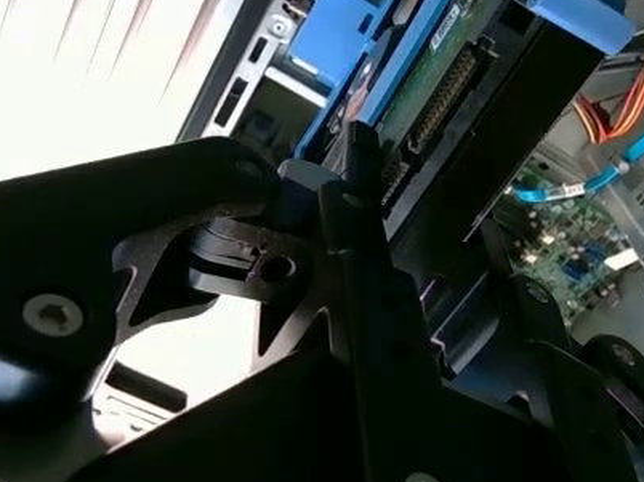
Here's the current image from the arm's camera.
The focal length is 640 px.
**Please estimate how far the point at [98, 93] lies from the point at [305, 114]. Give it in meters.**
The point at [98, 93] and the point at [305, 114] sit about 0.156 m from each other.

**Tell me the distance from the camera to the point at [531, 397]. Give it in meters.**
The distance from the camera to the point at [531, 397] is 0.096 m.

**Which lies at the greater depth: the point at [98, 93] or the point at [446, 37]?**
Of the point at [98, 93] and the point at [446, 37], the one with the larger depth is the point at [98, 93].

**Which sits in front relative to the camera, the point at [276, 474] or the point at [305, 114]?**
From the camera's viewpoint, the closer of the point at [276, 474] and the point at [305, 114] is the point at [276, 474].

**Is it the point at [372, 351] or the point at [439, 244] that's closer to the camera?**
In the comparison between the point at [372, 351] and the point at [439, 244], the closer to the camera is the point at [372, 351].

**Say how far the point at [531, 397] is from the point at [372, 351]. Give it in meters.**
The point at [372, 351] lies at a distance from the point at [531, 397] of about 0.030 m.

